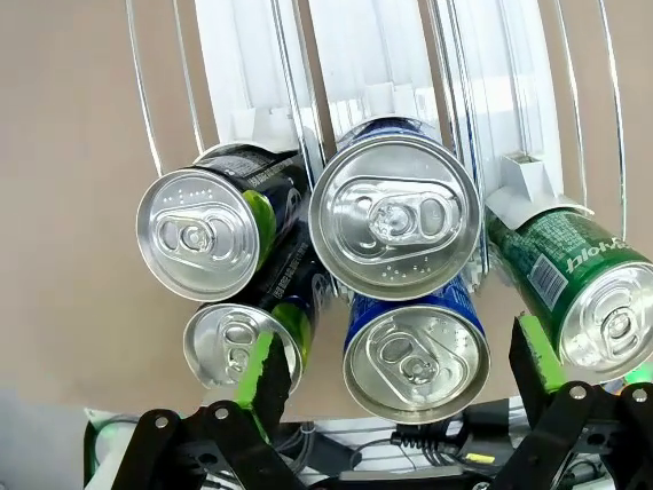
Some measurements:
If the green can @ 599,295 must leave the photo by the nearest side, which way does it travel, right or left? Right
Rotate this picture by 180°. Which side is the green can @ 599,295 on relative to the blue can @ 416,353, left or right? Left
